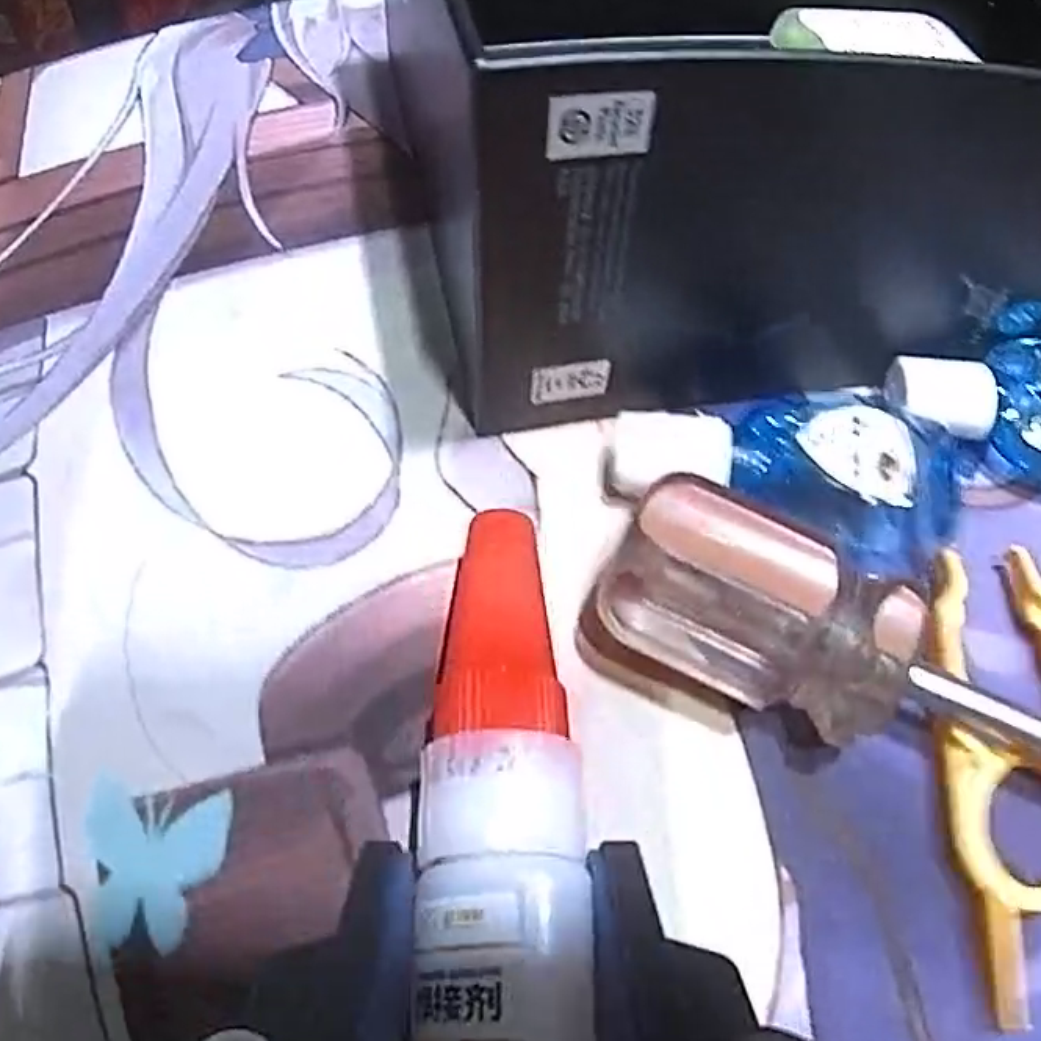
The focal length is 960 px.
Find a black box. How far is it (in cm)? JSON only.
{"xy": [669, 207], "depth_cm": 11.7}
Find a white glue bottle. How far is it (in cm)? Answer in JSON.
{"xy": [504, 907], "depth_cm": 10.9}
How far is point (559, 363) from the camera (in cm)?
14.5
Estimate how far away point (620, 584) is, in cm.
13.0
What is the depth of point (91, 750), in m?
0.137
